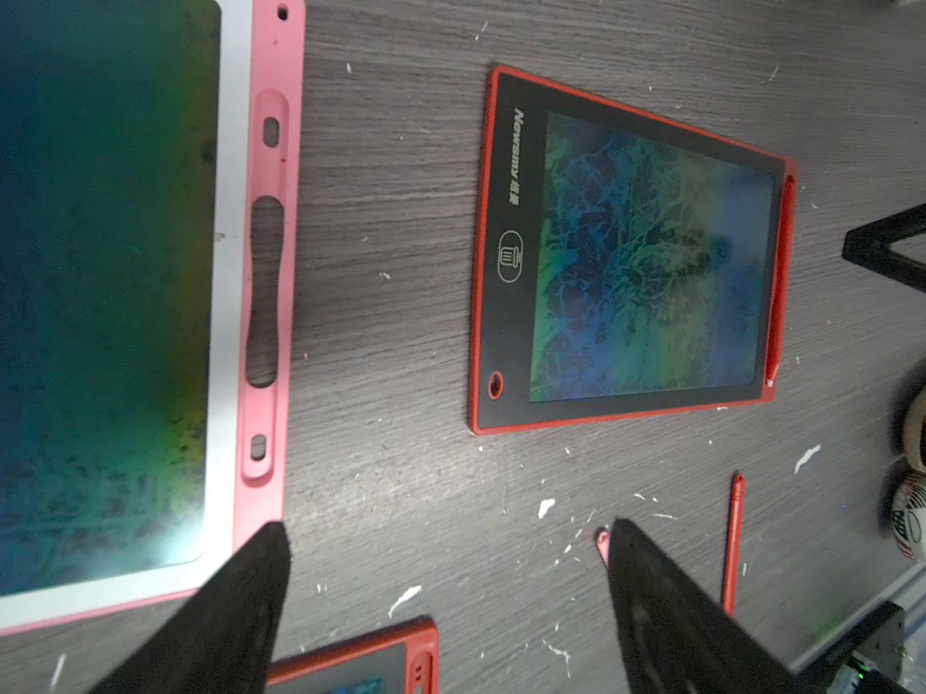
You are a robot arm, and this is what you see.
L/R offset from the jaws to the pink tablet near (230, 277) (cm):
left by 6.6
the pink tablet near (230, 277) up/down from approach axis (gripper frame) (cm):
up by 3.9
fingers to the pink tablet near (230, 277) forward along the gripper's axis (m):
0.061
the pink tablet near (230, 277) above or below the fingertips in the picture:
above
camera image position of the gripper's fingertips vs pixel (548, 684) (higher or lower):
higher
